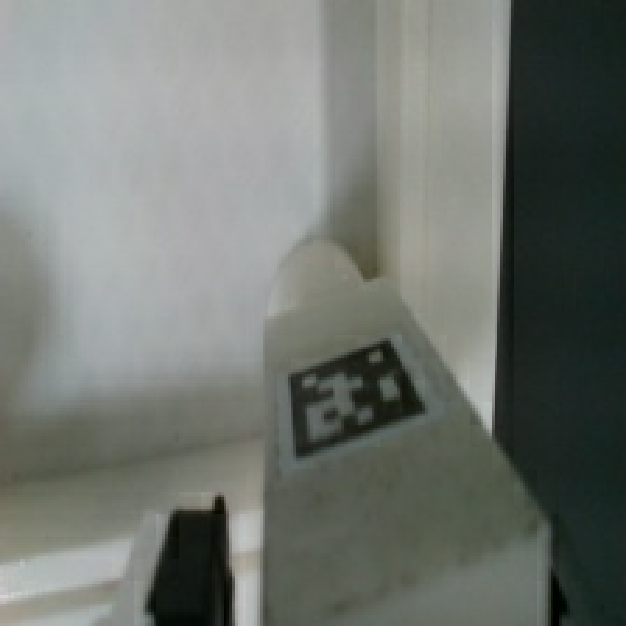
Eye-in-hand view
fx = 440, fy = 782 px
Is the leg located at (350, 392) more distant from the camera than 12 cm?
nope
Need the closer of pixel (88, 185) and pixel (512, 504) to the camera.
Pixel (512, 504), I think.
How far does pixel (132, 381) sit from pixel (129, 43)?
It's about 5.5 cm.
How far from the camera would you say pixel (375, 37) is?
Depth: 12.7 cm.
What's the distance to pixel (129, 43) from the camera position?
Roughly 11.9 cm from the viewpoint.
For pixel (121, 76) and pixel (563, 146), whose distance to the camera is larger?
Pixel (563, 146) sits farther back.
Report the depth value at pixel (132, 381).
Pixel (132, 381) sits about 13.4 cm away.
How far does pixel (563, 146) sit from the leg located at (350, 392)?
I get 10.5 cm.
